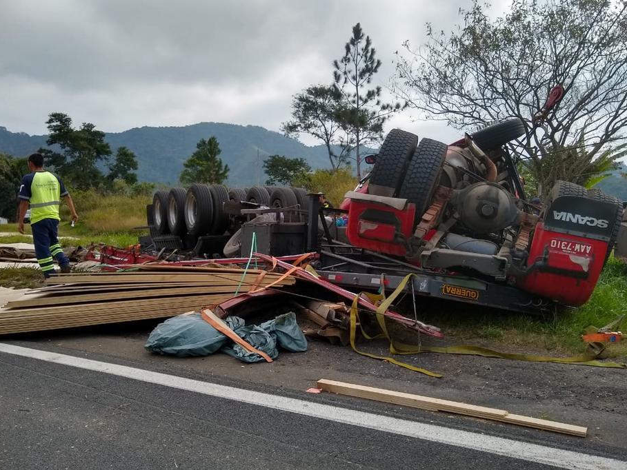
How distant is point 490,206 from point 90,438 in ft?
12.3

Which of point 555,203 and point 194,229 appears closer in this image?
point 555,203

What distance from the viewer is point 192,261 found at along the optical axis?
6.14 meters

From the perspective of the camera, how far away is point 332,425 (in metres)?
2.81

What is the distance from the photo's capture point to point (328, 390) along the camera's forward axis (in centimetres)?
331

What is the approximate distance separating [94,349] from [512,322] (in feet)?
11.7

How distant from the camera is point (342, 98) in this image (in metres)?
34.8

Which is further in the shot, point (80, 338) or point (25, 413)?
point (80, 338)

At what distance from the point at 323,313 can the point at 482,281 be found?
1.42m

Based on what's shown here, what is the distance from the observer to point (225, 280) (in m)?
5.23

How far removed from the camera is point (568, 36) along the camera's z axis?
47.1 feet

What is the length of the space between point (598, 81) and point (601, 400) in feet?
45.7

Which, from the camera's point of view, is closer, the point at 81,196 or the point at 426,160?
the point at 426,160

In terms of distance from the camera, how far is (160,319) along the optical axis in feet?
16.6

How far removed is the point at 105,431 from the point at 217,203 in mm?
5195

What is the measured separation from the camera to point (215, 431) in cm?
277

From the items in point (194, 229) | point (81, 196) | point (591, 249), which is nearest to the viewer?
point (591, 249)

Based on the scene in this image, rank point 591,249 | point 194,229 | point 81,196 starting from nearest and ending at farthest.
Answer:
point 591,249 → point 194,229 → point 81,196

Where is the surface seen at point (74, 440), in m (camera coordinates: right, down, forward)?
(-1.17, 1.01, 2.72)

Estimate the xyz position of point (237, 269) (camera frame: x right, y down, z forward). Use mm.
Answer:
(-747, 344, 5422)

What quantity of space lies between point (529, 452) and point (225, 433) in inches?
57.1

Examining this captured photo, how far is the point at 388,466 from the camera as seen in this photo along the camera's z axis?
238cm

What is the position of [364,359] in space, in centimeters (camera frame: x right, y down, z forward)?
(38, 93, 410)
